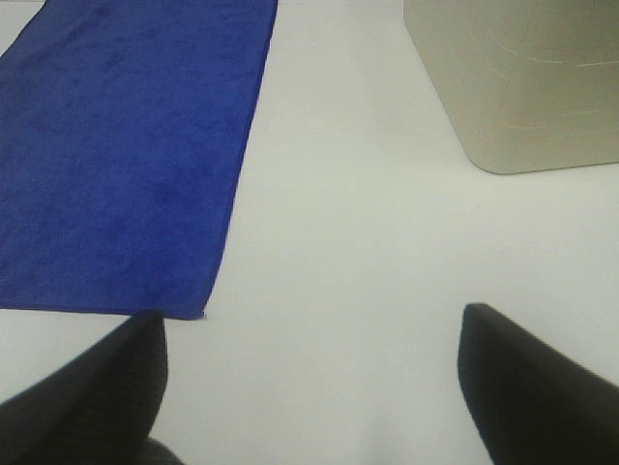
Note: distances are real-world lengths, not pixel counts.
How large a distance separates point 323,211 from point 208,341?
0.154 metres

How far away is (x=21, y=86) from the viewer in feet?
1.820

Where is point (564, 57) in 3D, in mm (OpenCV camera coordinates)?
(176, -109, 338)

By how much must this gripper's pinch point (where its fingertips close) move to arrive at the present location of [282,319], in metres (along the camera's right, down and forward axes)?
(-0.021, 0.051, 0.263)

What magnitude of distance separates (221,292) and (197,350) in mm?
51

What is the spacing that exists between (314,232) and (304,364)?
4.76 inches

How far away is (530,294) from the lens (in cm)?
38.9

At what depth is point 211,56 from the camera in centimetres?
59.0

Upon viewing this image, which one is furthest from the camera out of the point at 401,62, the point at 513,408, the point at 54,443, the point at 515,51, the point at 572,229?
the point at 401,62

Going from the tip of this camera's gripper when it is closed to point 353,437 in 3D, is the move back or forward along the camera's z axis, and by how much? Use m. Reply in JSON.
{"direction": "forward", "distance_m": 0.209}

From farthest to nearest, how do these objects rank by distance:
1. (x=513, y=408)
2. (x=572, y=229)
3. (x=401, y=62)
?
(x=401, y=62) > (x=572, y=229) > (x=513, y=408)

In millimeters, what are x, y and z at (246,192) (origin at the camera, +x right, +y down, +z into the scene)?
(-61, -22, 462)

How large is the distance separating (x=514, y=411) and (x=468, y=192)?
38.4cm

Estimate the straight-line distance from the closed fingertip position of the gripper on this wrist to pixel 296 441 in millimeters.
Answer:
242

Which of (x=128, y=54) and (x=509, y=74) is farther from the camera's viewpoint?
(x=128, y=54)

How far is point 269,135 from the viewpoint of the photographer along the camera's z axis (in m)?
0.508

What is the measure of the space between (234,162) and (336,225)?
0.127 meters

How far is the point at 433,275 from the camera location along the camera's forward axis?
0.404 m

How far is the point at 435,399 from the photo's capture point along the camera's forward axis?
1.125ft

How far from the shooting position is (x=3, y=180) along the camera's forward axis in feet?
1.550

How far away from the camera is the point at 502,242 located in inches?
16.55

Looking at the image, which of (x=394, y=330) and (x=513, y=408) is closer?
(x=513, y=408)

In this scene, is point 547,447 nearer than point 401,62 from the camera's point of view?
Yes

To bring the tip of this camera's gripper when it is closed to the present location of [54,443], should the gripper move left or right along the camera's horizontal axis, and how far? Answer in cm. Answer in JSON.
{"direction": "left", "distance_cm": 3.6}

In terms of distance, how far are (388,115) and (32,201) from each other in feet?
1.194

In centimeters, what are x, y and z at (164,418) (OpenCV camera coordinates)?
(-10.1, 14.1, 34.0)

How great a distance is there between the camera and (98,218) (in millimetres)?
445
